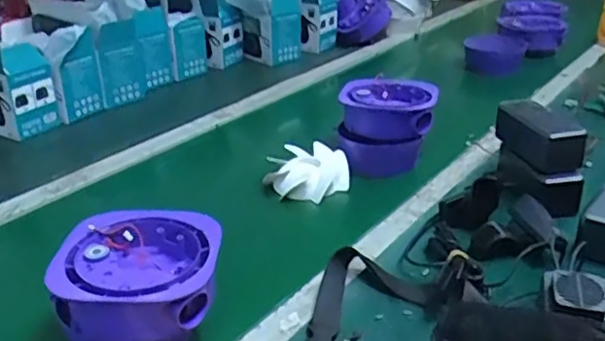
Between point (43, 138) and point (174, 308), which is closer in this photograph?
point (174, 308)

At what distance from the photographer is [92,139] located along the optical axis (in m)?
1.170

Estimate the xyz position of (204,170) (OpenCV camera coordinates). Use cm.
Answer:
(-19.3, 0.1, 126.0)

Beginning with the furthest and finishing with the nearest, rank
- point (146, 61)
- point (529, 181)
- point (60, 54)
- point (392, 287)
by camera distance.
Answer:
point (146, 61) > point (60, 54) > point (529, 181) > point (392, 287)

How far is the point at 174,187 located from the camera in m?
1.250

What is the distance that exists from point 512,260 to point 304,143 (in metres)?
0.776

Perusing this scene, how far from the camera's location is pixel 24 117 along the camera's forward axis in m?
1.050

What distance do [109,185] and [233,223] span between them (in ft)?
0.837

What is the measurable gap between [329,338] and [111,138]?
75.5cm

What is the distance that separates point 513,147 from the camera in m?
0.811

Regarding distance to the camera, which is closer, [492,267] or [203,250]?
[203,250]

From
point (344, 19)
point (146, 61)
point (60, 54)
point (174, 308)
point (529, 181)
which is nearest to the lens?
point (174, 308)

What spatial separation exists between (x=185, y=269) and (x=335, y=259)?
171mm

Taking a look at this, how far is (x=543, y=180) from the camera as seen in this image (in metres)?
0.771

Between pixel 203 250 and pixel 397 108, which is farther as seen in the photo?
pixel 397 108

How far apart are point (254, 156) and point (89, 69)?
38.8 centimetres

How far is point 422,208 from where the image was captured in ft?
2.647

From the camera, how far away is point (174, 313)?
1.719 feet

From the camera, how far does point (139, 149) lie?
3.315ft

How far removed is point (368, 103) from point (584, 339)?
1.681ft

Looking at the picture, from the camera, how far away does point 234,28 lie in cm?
131.3

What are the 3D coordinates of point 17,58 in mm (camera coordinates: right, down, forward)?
(-457, -179, 1024)

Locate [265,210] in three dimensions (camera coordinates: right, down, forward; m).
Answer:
(-0.076, 0.082, 1.293)
